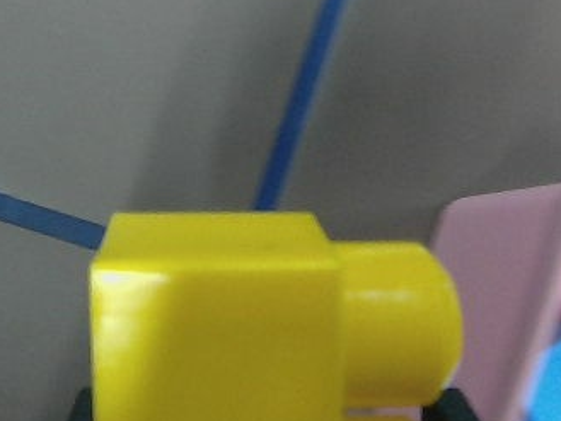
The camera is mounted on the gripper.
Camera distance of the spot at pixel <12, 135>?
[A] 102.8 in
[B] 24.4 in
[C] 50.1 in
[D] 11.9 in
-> D
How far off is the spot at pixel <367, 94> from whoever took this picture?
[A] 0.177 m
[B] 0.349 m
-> B
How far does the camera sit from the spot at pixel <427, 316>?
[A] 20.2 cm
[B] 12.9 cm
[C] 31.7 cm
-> B
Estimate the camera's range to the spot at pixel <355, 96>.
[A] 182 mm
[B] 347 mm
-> B
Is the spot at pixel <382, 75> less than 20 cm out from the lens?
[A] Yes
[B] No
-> B
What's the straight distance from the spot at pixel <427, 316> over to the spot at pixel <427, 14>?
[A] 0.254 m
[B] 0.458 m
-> A
